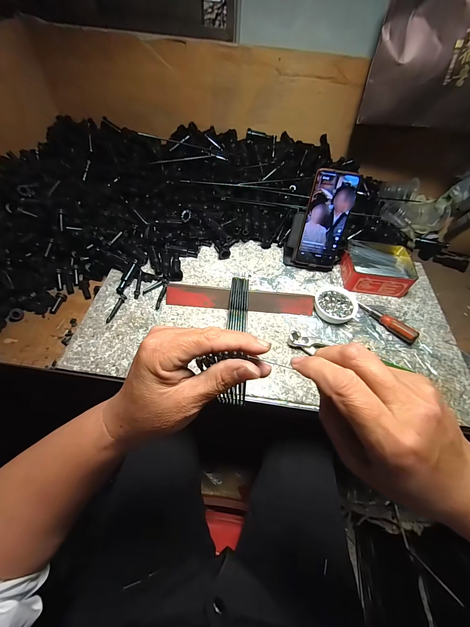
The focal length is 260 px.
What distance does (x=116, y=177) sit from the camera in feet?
1.975

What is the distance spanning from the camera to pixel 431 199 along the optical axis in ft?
2.317

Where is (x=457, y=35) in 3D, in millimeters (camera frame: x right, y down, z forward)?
(370, -463, 434)

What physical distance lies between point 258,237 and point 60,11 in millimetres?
697

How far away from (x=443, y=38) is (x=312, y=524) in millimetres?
820

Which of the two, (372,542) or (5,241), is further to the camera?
(372,542)

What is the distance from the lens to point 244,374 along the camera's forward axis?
166mm

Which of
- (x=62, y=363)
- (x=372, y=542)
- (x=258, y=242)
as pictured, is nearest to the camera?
(x=62, y=363)

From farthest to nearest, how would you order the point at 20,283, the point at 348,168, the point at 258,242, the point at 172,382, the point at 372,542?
the point at 372,542
the point at 348,168
the point at 258,242
the point at 20,283
the point at 172,382

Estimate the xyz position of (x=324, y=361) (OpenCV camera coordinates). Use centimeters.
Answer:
(5.7, 3.0, 16.5)

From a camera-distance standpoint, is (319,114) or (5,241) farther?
(319,114)

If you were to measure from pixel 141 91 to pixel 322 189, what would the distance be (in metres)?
0.521

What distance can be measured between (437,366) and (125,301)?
0.539 metres

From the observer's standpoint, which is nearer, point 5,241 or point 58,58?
point 5,241

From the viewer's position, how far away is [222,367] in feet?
0.563

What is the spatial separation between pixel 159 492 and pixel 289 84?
828 millimetres

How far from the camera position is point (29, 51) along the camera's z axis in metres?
0.559

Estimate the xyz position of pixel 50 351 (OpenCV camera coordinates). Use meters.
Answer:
(-0.303, 0.063, 0.428)

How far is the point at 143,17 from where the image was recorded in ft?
2.135

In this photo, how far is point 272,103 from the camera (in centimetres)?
58.2

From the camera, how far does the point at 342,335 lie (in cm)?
45.1

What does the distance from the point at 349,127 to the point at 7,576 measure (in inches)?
34.68

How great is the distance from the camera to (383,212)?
64.4cm
